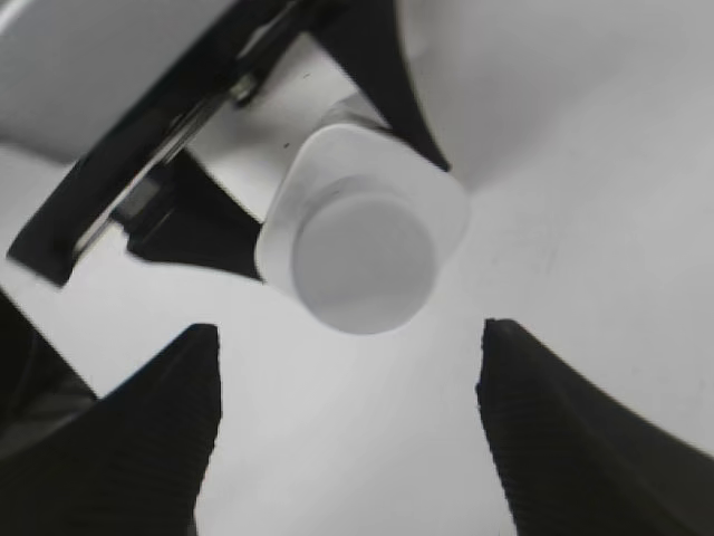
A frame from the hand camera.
Pixel (140, 353) and the cap at (364, 262) sit about 19.1 centimeters from each other.
The distance from the camera to the cap at (364, 262) is 14.3 centimeters.
Looking through the camera, pixel (17, 260) is about 17.1 centimeters away.
The distance between the lens and pixel (594, 407) is 8.4 centimeters.
